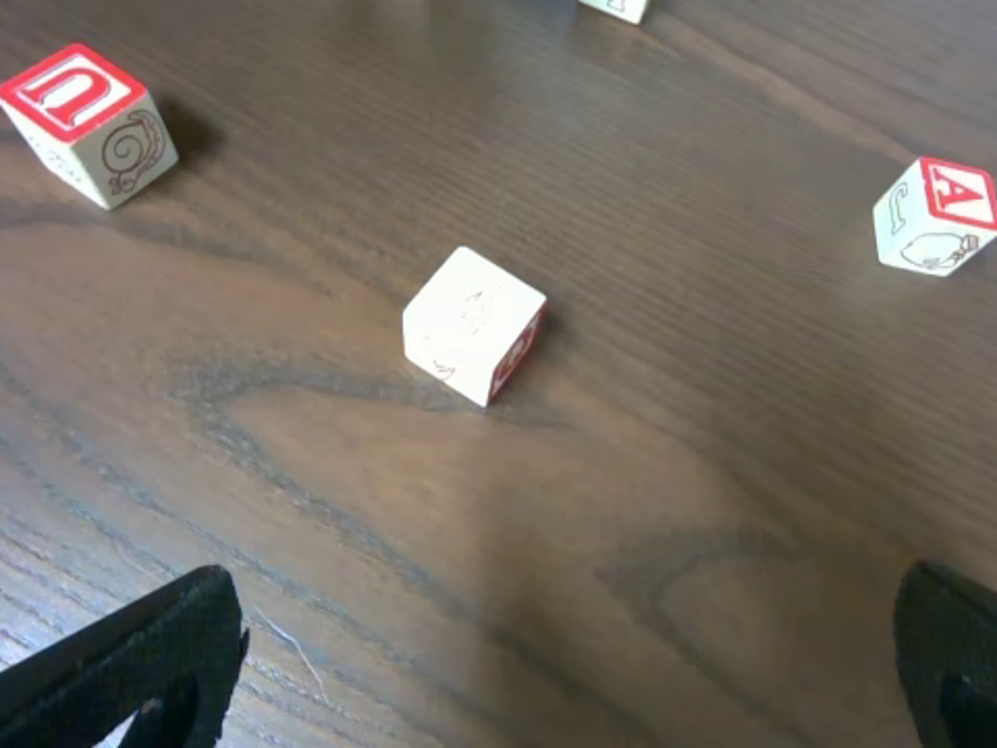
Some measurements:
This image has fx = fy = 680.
If the white cube at <75, 102> were pushed directly away from the pale cube at <933, 215>, would it move to the right or left in the image?
a: right
b: left
Answer: b: left
If the photo is trimmed a little at a time from the top, which of the white cube at <75, 102> or the pale cube at <933, 215> gets cut off first?
a: the pale cube
b: the white cube
Answer: b: the white cube
An arrow in the image starts at the white cube at <75, 102> and ends at the pale cube at <933, 215>. Ignoring vertical movement, which way does it point, right or left?
a: right
b: left
Answer: a: right
